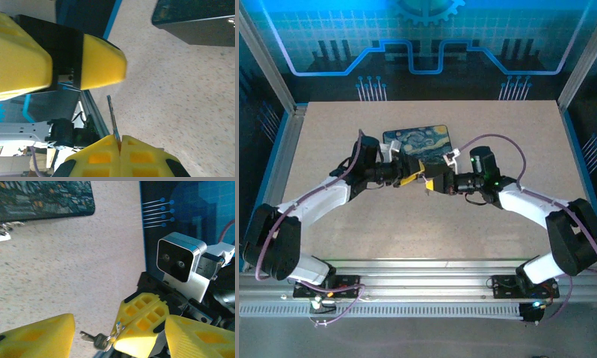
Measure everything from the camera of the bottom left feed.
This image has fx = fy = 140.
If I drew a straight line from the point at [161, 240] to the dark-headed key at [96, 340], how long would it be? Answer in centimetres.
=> 11.8 cm
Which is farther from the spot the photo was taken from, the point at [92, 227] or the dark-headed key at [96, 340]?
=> The point at [92, 227]
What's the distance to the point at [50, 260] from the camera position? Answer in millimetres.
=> 247 mm
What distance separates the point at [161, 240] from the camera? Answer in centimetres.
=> 14.9 cm
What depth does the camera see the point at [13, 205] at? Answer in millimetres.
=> 120 mm
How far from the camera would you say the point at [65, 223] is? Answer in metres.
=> 0.275 m
